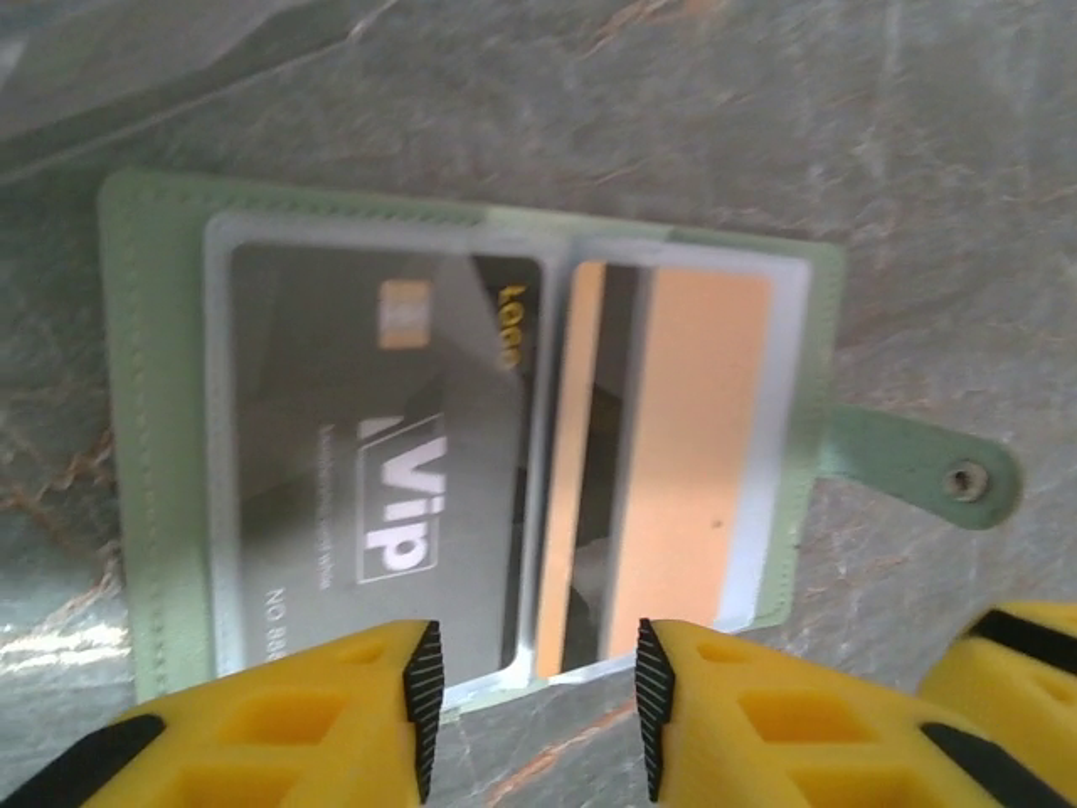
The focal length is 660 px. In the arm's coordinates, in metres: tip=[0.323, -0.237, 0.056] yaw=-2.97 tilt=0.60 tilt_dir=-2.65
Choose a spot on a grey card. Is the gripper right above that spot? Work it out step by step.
Grey card: pixel (371, 489)
Where the gripper would land: (422, 539)
Error right in the picture: about -0.009 m
Error up in the picture: about 0.013 m
Picture right, in the arm's axes = (cos(yaw), sin(yaw)) = (cos(-2.97), sin(-2.97)) = (-0.985, -0.171)
Picture up, in the arm's axes = (-sin(yaw), cos(yaw)) = (0.171, -0.985)
Move = error right * picture right + error up * picture up = -0.009 * (-0.985, -0.171) + 0.013 * (0.171, -0.985) = (0.011, -0.011) m
New position = tip + move = (0.323, -0.237) + (0.011, -0.011) = (0.334, -0.248) m
Distance to move = sqrt(0.011^2 + (-0.011)^2) = 0.016 m
Lined up (within 0.02 m)? 0.016 < 0.02, so yes
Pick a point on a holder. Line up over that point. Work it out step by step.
Holder: pixel (160, 436)
Where the gripper would land: (422, 539)
Error right in the picture: about -0.041 m
Error up in the picture: about 0.028 m
Picture right, in the arm's axes = (cos(yaw), sin(yaw)) = (cos(-2.97), sin(-2.97)) = (-0.985, -0.171)
Picture up, in the arm's axes = (-sin(yaw), cos(yaw)) = (0.171, -0.985)
Move = error right * picture right + error up * picture up = -0.041 * (-0.985, -0.171) + 0.028 * (0.171, -0.985) = (0.045, -0.021) m
New position = tip + move = (0.323, -0.237) + (0.045, -0.021) = (0.368, -0.258) m
Distance to move = sqrt(0.045^2 + (-0.021)^2) = 0.050 m
Already lined up (within 0.02 m)? 0.050 >= 0.02, so no
